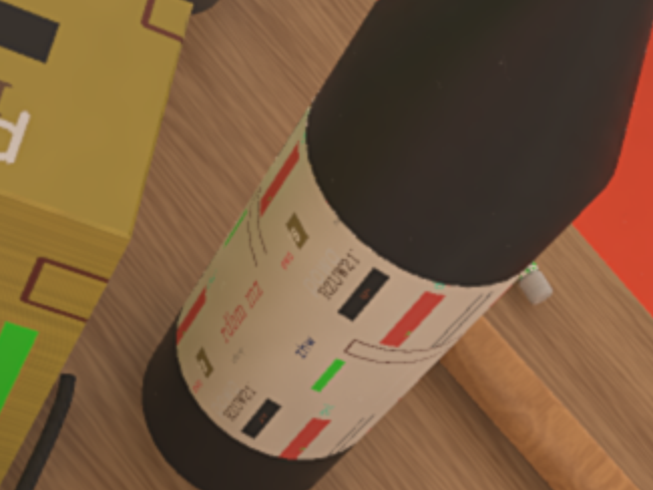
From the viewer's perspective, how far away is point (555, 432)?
1.640 ft

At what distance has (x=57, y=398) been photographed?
0.447 meters

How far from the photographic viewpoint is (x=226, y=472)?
44.1cm

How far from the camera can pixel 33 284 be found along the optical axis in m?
0.293

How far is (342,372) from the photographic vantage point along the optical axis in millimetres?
383

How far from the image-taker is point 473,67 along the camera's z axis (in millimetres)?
305

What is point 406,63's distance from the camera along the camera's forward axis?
0.315 m
